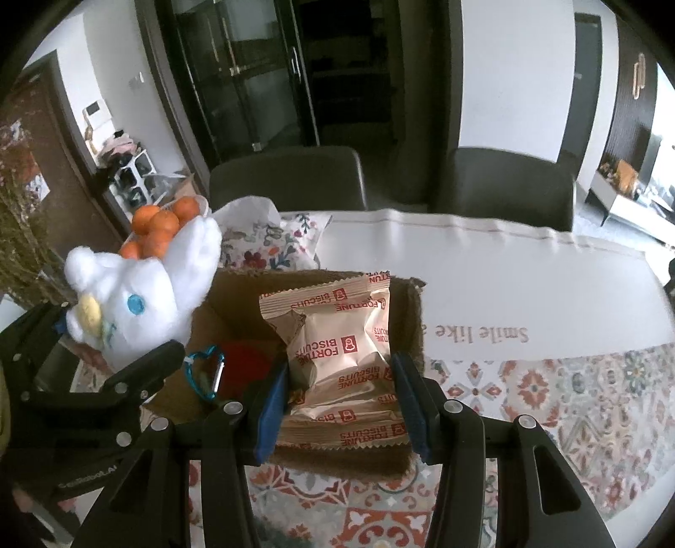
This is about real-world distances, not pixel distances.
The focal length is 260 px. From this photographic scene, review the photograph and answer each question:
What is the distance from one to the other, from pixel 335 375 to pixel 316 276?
0.13 metres

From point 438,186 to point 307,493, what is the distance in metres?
1.60

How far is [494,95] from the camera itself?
0.77m

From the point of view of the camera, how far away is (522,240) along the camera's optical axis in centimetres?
40.9

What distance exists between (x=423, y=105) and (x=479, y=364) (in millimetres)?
1359

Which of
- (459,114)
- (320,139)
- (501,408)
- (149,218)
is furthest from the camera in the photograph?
(320,139)

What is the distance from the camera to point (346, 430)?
10.0 centimetres

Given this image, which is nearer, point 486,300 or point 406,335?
point 406,335

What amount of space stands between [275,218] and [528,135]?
1318 millimetres

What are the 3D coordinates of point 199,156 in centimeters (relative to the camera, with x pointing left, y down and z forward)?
(90.6, -86.0, 132.5)

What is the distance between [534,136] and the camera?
2.810 ft

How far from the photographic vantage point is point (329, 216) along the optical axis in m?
0.45

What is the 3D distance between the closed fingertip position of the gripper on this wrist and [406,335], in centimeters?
11.0

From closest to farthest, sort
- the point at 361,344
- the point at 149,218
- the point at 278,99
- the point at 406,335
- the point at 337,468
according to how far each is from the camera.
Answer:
1. the point at 361,344
2. the point at 337,468
3. the point at 406,335
4. the point at 149,218
5. the point at 278,99

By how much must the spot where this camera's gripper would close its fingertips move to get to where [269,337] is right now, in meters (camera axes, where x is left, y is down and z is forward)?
(0.094, 0.025, 0.198)

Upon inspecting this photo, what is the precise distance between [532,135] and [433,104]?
547 millimetres

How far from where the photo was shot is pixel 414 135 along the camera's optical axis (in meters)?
1.24

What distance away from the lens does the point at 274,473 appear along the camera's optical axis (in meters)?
0.24

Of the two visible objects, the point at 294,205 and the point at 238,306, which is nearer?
the point at 238,306

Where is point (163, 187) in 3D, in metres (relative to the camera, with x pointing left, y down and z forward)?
(1.122, -0.651, 1.267)

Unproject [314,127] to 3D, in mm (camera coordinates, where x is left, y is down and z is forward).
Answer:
(142, -865, 1179)

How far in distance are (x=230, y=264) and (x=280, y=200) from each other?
20.1 centimetres

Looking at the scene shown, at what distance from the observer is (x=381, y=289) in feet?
0.42

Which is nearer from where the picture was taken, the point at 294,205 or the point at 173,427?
the point at 173,427

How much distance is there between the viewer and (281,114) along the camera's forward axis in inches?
44.66

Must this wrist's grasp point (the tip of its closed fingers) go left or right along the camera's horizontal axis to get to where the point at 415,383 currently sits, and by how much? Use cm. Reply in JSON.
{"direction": "right", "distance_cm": 2.7}

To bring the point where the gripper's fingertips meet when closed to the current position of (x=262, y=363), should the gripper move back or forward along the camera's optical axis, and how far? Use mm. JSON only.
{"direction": "forward", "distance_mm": 141}
